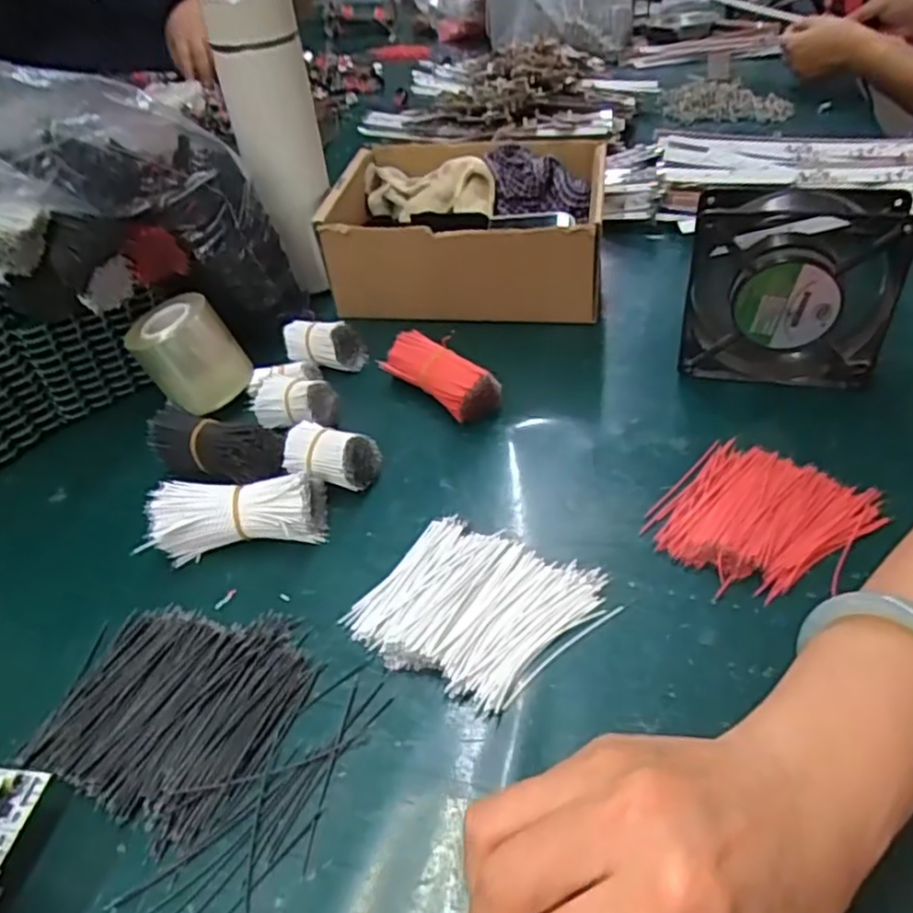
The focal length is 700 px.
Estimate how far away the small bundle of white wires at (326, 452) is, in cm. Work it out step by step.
Edges: (284, 443), (380, 469)
True size ≈ 6.1 cm
Apparent size = sqrt((380 - 284)^2 + (469 - 443)^2) = 99 px
Depth = focal length * true size / apparent size = 700 * 6.1 / 99 = 43.1 cm
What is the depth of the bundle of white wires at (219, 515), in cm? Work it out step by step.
Edges: (133, 551), (327, 538)
True size ≈ 11.0 cm
Apparent size = sqrt((327 - 133)^2 + (551 - 538)^2) = 194 px
Depth = focal length * true size / apparent size = 700 * 11.0 / 194 = 39.7 cm
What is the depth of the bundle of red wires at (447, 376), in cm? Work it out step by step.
Edges: (393, 341), (495, 412)
True size ≈ 8.6 cm
Apparent size = sqrt((495 - 393)^2 + (412 - 341)^2) = 124 px
Depth = focal length * true size / apparent size = 700 * 8.6 / 124 = 48.5 cm
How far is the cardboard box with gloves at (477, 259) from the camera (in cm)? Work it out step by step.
Edges: (314, 227), (602, 233)
True size ≈ 24.3 cm
Apparent size = sqrt((602 - 314)^2 + (233 - 227)^2) = 288 px
Depth = focal length * true size / apparent size = 700 * 24.3 / 288 = 59.1 cm
